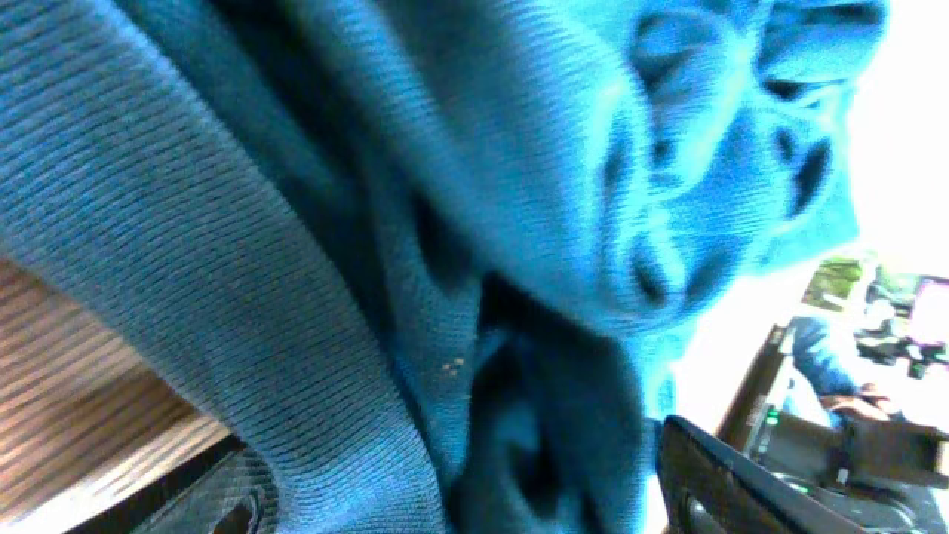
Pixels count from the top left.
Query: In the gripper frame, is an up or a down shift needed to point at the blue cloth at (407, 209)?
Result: up
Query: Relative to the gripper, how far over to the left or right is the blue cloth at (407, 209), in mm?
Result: left 11 mm
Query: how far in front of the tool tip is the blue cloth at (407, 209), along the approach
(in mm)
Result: 7 mm
